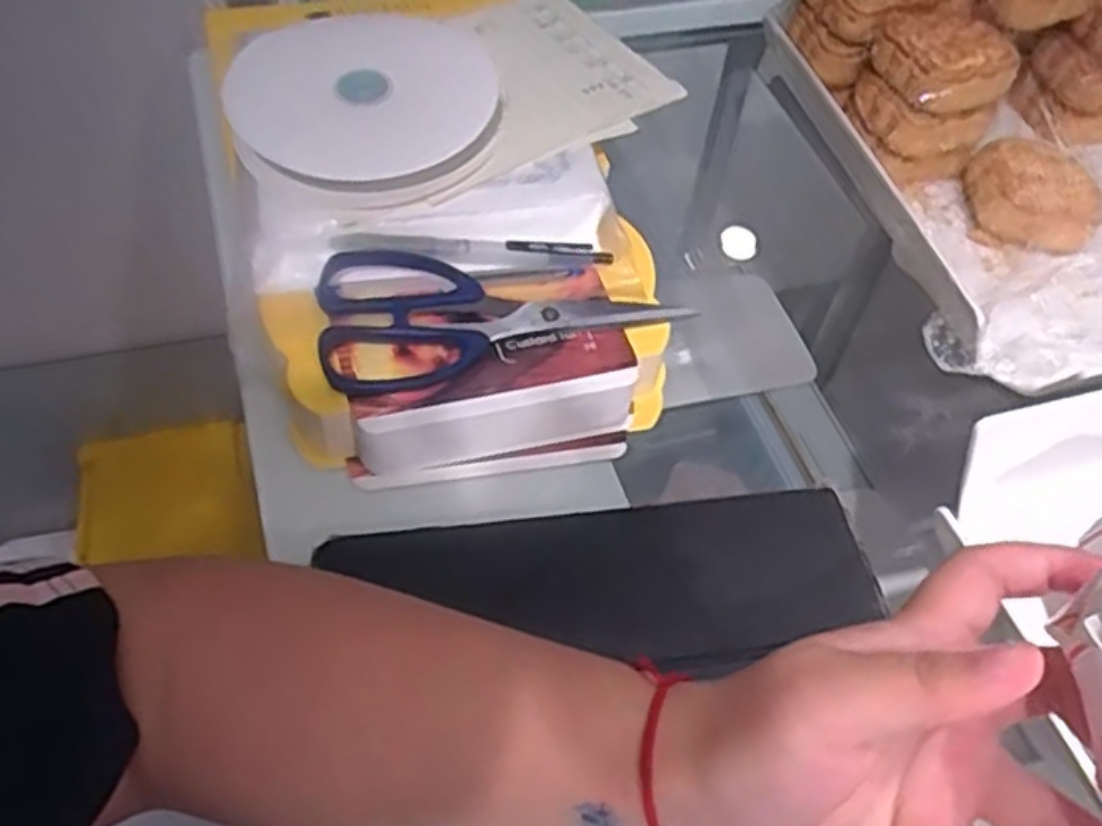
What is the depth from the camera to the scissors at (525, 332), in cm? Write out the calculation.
Edges: (326, 313), (692, 313)
Real size across the view ≈ 17.9 cm
Size in the image = 692 - 326 = 366 px
Focal length ≈ 960 px
Depth = focal length · real size / size in the image = 960 · 17.9 / 366 = 47.0 cm
